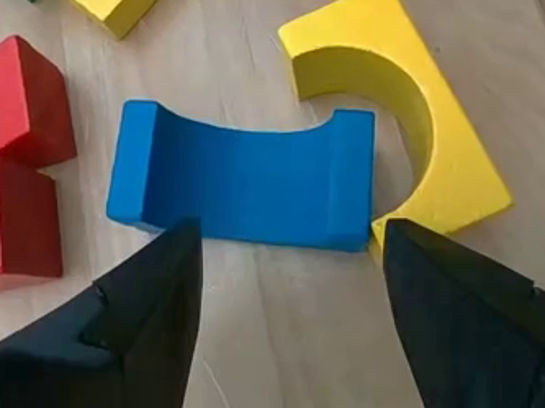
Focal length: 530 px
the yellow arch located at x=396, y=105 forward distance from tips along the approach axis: 38 mm
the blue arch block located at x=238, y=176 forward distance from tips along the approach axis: 31 mm
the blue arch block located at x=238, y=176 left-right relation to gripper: Left
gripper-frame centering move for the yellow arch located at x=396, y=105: Right 29 mm, up 21 mm
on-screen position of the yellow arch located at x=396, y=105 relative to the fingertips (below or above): Above
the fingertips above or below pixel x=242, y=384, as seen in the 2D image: Above
